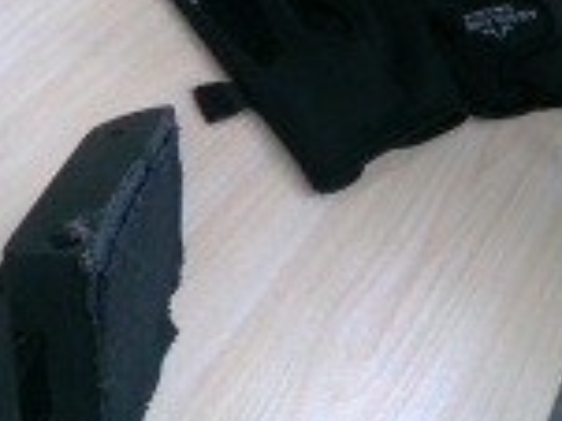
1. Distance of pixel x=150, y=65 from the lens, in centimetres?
Around 26.8 centimetres.
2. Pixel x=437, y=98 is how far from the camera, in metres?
It's roughly 0.300 metres from the lens.
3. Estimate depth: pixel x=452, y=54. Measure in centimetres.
I'd say 32.2 centimetres.
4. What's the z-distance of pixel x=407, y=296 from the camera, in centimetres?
The camera is 27.8 centimetres from pixel x=407, y=296.
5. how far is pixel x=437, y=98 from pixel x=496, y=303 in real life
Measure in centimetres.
About 7.8 centimetres, straight-line.
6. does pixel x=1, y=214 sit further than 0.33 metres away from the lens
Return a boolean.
false
